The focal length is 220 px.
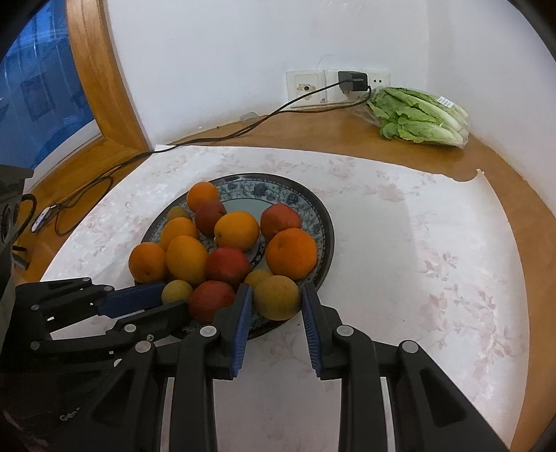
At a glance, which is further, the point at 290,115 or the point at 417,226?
the point at 290,115

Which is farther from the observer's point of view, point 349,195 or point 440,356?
point 349,195

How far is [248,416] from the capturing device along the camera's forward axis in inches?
3.79

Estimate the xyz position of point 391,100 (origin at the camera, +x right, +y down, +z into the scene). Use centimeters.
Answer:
(20.8, -23.4, 31.4)

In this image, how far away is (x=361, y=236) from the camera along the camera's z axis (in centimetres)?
18.0

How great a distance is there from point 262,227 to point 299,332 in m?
0.08

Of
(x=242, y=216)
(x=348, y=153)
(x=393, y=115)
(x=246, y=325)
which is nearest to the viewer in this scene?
(x=246, y=325)

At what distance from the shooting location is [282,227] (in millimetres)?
161

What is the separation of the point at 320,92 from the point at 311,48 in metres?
0.11

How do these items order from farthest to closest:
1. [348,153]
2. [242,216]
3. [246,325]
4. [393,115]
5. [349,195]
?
[393,115] > [348,153] > [349,195] > [242,216] > [246,325]

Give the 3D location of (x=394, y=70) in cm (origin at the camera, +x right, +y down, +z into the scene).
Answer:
(29.6, -40.3, 39.4)

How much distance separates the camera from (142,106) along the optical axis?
349mm

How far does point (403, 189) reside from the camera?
218mm

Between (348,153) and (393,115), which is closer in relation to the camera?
(348,153)

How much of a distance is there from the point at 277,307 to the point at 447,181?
0.27 m

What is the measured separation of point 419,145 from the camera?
29.6cm

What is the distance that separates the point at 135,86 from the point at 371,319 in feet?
1.76

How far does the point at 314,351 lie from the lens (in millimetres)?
76

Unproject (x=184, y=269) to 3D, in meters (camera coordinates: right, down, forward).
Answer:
(-0.067, 0.031, 0.144)

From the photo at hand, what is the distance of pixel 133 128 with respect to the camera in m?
0.37

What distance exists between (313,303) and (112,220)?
1.003 feet

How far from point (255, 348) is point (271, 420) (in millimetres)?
53

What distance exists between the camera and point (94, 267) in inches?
7.66
